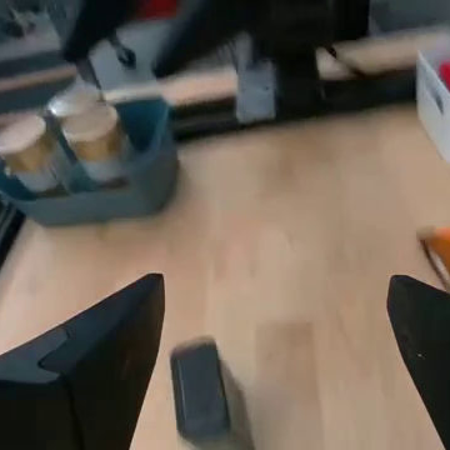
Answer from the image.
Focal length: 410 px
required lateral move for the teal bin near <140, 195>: left
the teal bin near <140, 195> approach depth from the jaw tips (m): 0.323
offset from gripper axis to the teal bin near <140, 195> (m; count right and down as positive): [-0.117, 0.059]
